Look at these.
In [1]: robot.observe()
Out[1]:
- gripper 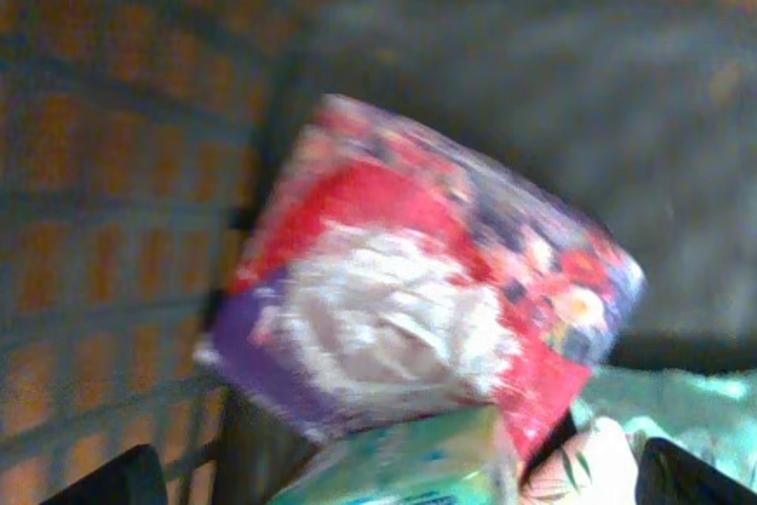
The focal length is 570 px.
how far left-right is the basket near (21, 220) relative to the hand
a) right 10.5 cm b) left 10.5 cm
b
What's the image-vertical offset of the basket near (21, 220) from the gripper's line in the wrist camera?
Up 1.8 cm.
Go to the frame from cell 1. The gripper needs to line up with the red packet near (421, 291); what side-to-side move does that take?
Right 0.6 cm.
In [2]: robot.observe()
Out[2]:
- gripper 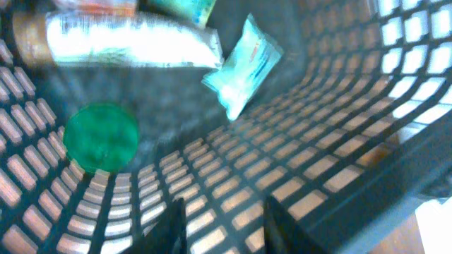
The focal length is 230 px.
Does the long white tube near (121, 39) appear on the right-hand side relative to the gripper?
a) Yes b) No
b
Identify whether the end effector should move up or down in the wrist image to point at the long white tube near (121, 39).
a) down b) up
b
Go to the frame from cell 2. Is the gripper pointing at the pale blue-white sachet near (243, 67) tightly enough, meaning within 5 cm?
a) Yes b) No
a
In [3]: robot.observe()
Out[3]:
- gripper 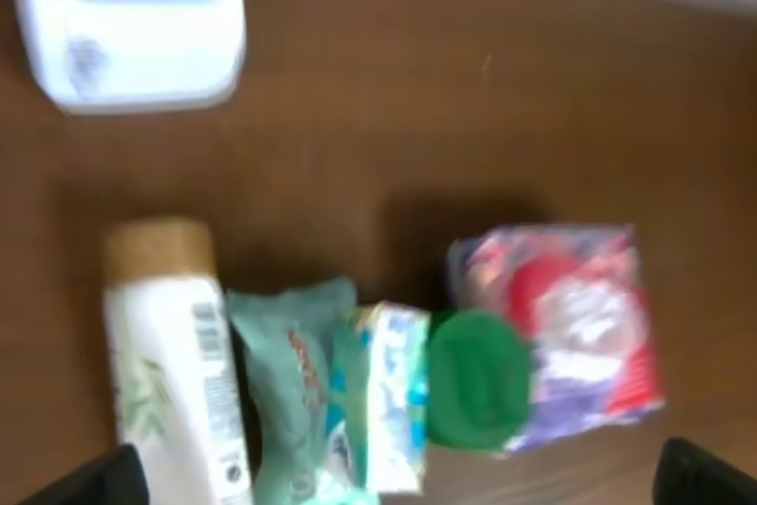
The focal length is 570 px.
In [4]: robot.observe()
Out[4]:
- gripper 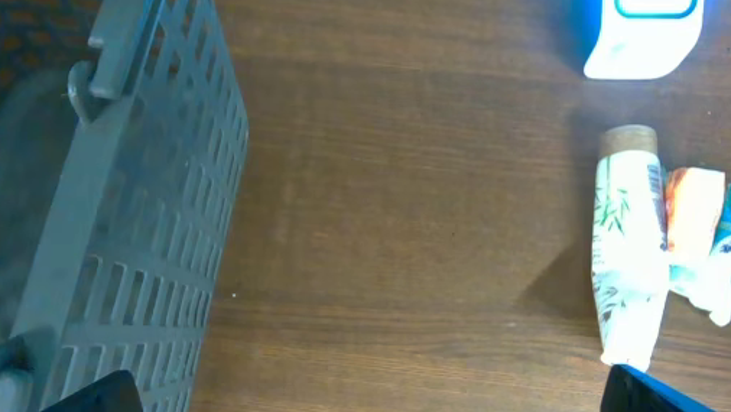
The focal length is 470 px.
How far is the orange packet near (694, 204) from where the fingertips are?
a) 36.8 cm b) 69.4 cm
a
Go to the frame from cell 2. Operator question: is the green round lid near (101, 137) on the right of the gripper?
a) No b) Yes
a
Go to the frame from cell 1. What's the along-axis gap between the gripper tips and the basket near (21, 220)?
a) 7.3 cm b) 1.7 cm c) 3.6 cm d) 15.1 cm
a
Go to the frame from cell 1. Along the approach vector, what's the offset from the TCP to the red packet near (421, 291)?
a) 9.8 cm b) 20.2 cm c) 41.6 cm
a
